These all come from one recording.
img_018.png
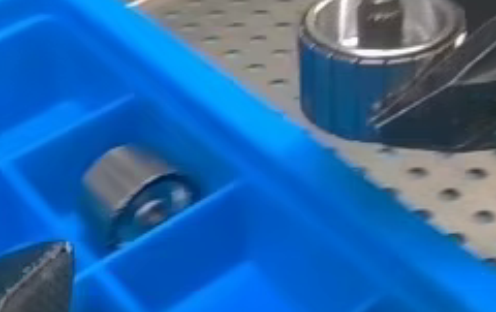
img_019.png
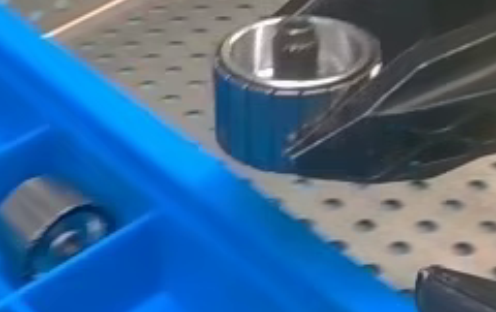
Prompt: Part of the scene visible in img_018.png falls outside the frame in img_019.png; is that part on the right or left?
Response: Left.

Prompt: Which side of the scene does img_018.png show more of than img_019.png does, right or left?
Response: Left.

